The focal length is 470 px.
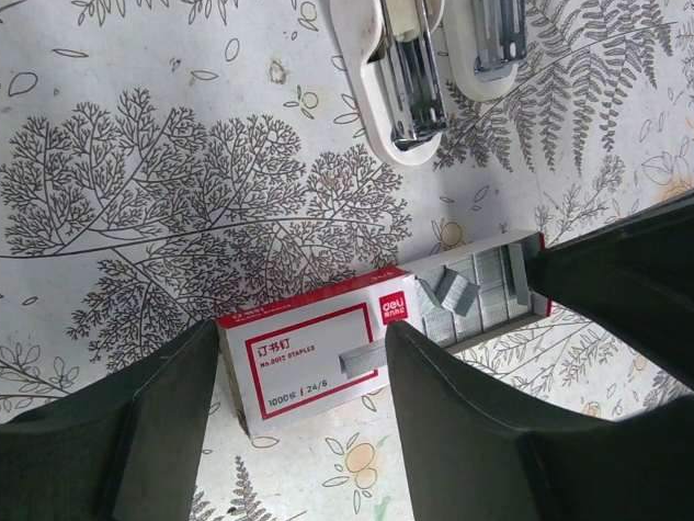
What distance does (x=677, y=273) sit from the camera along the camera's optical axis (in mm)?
150

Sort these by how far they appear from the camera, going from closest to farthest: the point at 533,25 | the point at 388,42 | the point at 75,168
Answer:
the point at 75,168 < the point at 388,42 < the point at 533,25

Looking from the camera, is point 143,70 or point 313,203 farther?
point 313,203

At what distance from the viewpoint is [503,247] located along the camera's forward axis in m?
0.187

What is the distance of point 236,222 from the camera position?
0.150m

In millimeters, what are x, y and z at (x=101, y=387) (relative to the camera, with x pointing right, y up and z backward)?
(-46, -24, -85)

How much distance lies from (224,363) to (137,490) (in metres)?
0.077

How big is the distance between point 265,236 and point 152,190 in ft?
0.126

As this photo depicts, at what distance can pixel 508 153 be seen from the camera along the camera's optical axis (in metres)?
0.203

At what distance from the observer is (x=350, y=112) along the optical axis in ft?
0.543

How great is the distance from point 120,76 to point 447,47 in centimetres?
11.8

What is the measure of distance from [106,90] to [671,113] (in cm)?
26.6

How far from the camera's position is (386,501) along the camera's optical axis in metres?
0.191

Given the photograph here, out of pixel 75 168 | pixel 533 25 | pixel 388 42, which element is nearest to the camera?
pixel 75 168

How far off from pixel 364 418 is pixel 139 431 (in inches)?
4.63

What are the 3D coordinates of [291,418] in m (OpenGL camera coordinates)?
(-0.019, -0.053, -0.156)

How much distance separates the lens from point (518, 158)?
20.5 cm

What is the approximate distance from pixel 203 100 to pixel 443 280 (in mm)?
103

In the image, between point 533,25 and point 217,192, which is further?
point 533,25

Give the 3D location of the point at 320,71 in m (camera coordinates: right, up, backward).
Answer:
(-0.009, 0.064, -0.159)

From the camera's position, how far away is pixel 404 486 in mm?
194

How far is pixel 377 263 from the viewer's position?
17.7cm

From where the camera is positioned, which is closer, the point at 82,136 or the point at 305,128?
the point at 82,136
